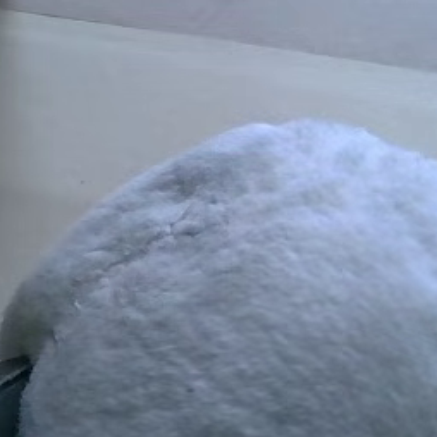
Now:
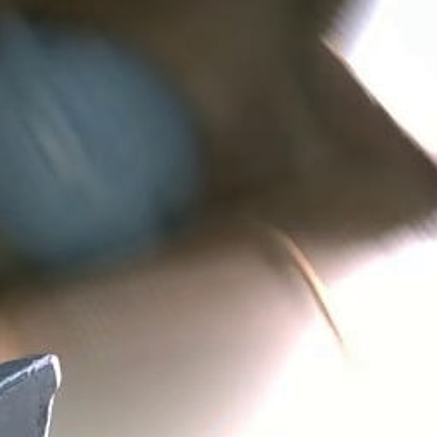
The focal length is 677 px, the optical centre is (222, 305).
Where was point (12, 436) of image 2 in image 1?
on the gripper
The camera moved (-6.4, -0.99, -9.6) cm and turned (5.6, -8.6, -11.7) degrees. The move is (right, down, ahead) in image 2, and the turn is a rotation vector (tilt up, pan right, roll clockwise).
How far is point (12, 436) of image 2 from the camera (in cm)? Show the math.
In image 1: it moves with the camera, so can't triangulate
Depth by eye ~ 8.2 cm
